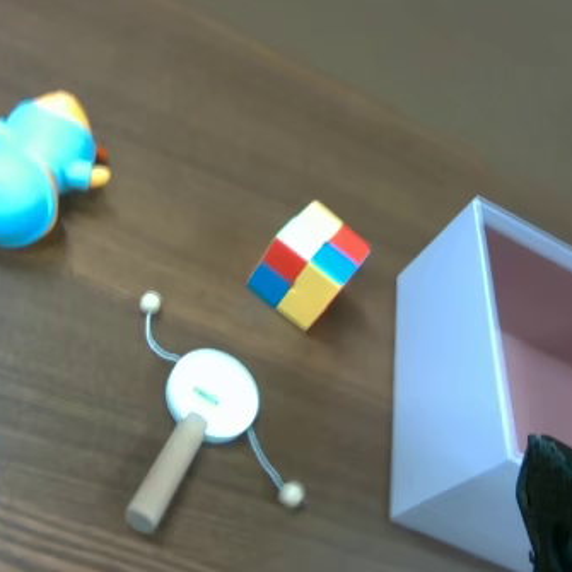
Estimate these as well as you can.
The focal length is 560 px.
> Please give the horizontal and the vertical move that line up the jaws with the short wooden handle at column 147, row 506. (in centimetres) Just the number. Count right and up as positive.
[-4.6, -12.2]
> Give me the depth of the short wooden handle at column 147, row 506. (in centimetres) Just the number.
23.4
